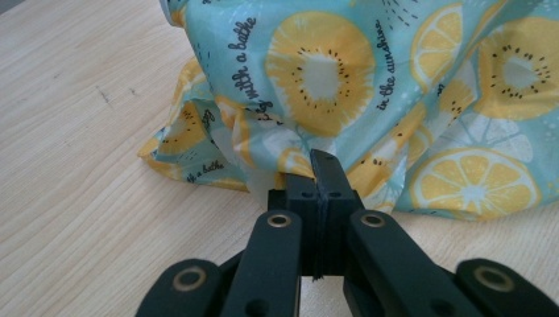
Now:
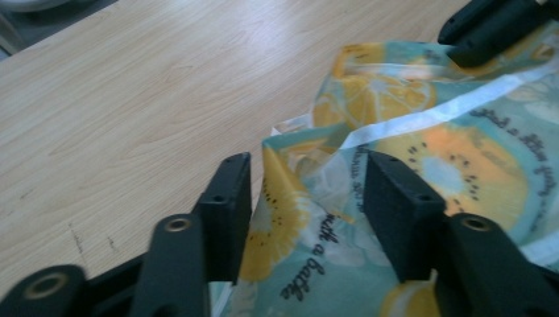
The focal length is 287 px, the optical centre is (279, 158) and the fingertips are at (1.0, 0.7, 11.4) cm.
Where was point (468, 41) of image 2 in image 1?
out of view
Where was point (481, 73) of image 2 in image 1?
out of view
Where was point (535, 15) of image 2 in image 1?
out of view
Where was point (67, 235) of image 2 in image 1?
[95, 93]
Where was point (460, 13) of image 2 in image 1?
out of view
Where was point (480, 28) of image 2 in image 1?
out of view
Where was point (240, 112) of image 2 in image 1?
out of view
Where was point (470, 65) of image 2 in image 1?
out of view
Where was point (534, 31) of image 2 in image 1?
out of view
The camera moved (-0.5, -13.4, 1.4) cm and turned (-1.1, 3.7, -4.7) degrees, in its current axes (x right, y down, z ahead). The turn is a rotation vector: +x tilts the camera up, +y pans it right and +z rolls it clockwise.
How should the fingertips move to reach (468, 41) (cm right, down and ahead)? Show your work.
Match in image 1: out of view, so can't triangulate
Depth: about 15.5 cm
Right of the camera = (x - centre x) * depth / focal length = (468 - 279) * 15.5 / 287 = 10.2 cm
Down from the camera = (y - centre y) * depth / focal length = (41 - 158) * 15.5 / 287 = -6.3 cm
Offset = (right, down, depth) - fingertips = (10.2, -6.3, 15.5) - (1.0, 0.7, 11.4) = (9.2, -7.0, 4.1) cm
Between the fingers? no
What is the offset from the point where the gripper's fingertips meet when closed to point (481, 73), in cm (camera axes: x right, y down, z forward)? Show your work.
Match in image 1: out of view, so can't triangulate
Depth: about 15.8 cm
Right of the camera: about 11.3 cm
Down from the camera: about -4.8 cm
Offset = (right, down, depth) - fingertips = (11.3, -4.8, 15.8) - (1.0, 0.7, 11.4) = (10.3, -5.5, 4.4) cm
Between the fingers? no
